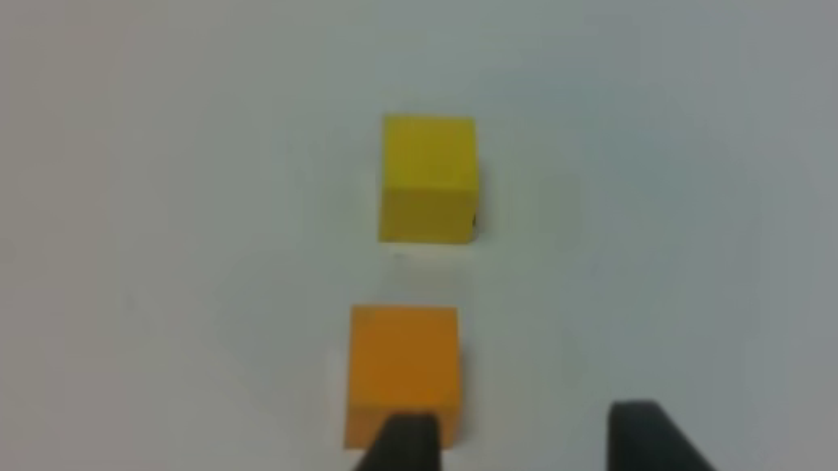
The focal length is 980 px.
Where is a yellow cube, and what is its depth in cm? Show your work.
Pixel: (431, 159)
Opposite edges: (427, 241), (433, 117)
Apparent size = √((433 - 427)² + (241 - 117)²) = 124 px
Physical size ≈ 5.4 cm
Depth = focal length × physical size / apparent size = 980 × 5.4 / 124 = 42.7 cm
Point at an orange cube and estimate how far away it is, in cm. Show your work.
Pixel: (405, 352)
Opposite edges: (348, 377), (460, 377)
Apparent size = 460 - 348 = 112 px
Physical size ≈ 4.0 cm
Depth = focal length × physical size / apparent size = 980 × 4.0 / 112 = 35.0 cm
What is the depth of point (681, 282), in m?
0.44
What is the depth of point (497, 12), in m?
0.53
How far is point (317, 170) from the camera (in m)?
0.45
